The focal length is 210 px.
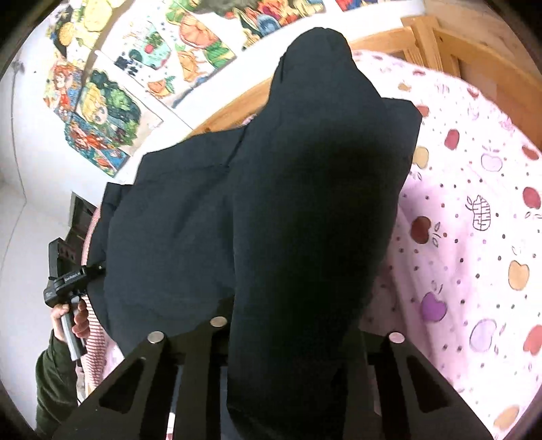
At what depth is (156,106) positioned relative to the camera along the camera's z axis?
0.484 m

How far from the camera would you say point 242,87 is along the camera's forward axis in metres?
0.453

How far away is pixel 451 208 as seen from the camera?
9.0 cm

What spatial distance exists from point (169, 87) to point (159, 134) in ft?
0.626

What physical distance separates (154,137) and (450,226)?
0.779m

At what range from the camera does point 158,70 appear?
383 mm

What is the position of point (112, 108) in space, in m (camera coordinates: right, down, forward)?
(-0.534, -0.402, 0.459)

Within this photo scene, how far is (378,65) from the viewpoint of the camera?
6.81 inches

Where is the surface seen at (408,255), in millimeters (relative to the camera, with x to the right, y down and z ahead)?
(78, 16, 102)

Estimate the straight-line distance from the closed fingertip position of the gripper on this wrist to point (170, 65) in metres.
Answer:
0.592

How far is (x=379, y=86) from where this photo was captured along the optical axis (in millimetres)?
163

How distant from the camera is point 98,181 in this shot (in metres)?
0.784

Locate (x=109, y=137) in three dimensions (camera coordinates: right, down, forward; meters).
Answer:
(-0.618, -0.346, 0.561)

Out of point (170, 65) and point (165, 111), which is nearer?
point (170, 65)

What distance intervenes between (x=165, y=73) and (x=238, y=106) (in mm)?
245

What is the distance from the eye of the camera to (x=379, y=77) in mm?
166

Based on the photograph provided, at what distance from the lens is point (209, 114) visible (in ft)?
1.732

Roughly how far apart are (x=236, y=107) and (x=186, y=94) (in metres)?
0.171

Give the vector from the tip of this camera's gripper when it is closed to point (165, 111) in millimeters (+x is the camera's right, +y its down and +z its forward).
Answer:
(-328, -394, 375)

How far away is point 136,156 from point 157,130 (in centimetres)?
17.6

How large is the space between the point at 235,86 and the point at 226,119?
9.7 cm
